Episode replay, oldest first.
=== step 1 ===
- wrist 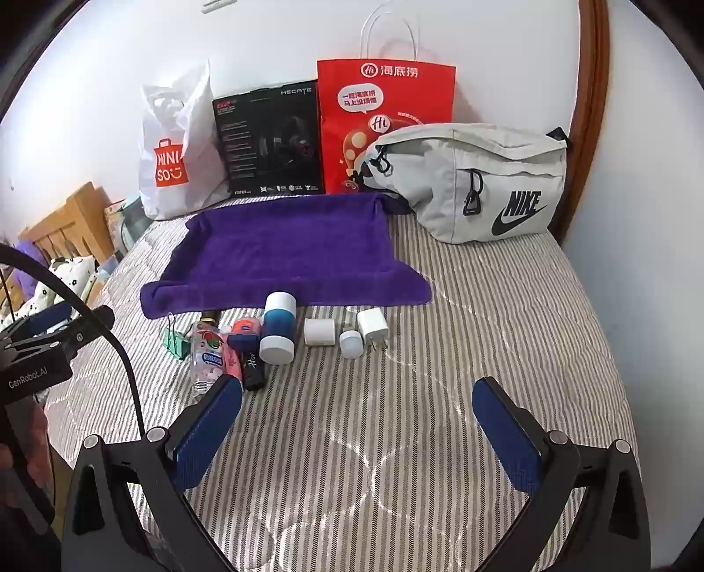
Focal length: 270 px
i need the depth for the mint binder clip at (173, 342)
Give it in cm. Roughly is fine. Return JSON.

{"value_cm": 27}

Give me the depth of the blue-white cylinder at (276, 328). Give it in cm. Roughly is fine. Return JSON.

{"value_cm": 27}

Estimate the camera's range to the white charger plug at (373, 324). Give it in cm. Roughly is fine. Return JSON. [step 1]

{"value_cm": 28}

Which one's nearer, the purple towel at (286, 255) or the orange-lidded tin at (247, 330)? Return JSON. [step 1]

{"value": "orange-lidded tin"}

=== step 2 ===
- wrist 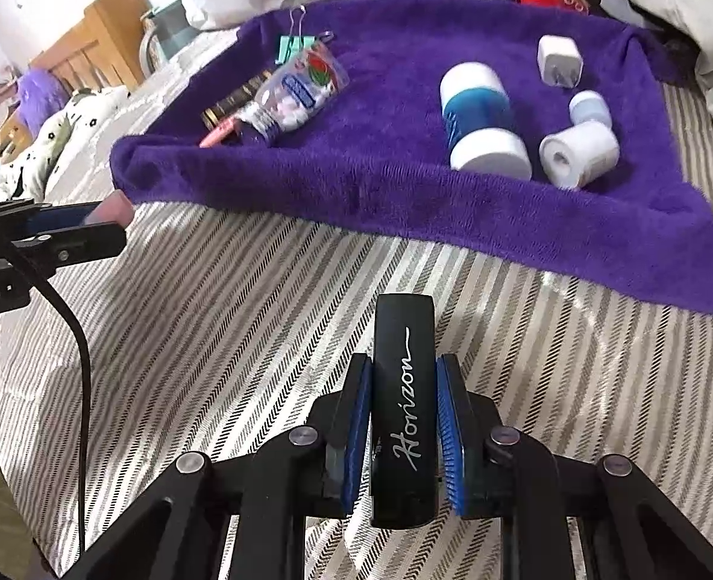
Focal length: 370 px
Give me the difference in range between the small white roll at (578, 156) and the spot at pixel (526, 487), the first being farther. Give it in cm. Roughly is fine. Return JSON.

{"value_cm": 8}

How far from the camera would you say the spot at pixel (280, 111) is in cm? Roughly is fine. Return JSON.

{"value_cm": 20}

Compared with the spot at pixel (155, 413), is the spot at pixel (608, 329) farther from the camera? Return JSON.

{"value": false}

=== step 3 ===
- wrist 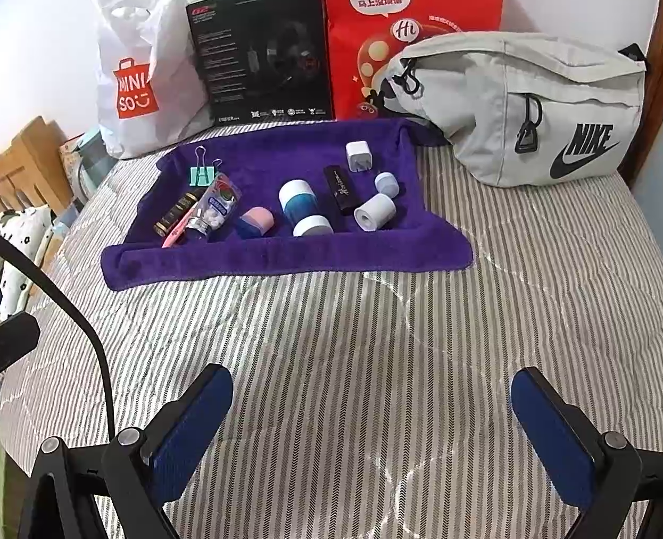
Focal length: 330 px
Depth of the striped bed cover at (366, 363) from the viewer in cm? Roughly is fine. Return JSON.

{"value_cm": 25}

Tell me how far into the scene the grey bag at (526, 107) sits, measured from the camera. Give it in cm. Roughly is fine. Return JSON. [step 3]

{"value_cm": 26}

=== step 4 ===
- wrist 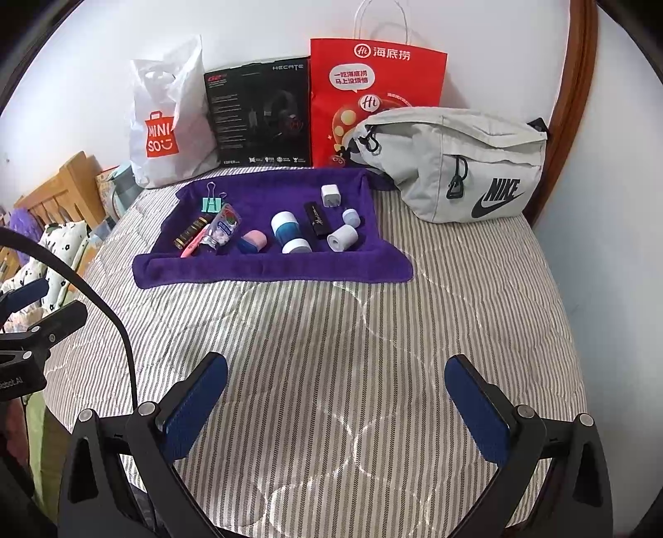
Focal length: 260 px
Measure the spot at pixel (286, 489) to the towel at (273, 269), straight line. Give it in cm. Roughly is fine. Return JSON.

{"value_cm": 25}

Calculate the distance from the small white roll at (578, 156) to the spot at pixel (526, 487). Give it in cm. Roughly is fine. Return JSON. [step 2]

{"value_cm": 14}

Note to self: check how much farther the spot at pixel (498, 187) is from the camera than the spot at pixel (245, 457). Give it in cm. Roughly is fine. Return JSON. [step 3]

{"value_cm": 14}

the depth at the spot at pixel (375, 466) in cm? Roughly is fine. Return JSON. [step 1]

{"value_cm": 20}

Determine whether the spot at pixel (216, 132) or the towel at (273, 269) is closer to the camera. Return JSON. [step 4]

{"value": "towel at (273, 269)"}

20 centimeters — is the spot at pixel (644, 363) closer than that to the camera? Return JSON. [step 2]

{"value": true}

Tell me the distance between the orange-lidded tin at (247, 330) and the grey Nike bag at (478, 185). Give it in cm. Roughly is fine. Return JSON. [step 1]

{"value_cm": 35}

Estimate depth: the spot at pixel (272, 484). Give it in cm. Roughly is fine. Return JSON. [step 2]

{"value_cm": 7}

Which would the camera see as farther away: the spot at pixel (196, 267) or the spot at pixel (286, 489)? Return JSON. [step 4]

{"value": "spot at pixel (196, 267)"}

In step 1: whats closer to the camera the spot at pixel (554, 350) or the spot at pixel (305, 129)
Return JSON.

{"value": "spot at pixel (554, 350)"}

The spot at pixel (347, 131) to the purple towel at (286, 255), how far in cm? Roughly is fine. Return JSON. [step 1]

{"value_cm": 24}

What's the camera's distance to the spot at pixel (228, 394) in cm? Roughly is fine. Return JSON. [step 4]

{"value_cm": 23}

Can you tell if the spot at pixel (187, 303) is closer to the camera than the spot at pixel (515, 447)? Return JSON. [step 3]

{"value": false}

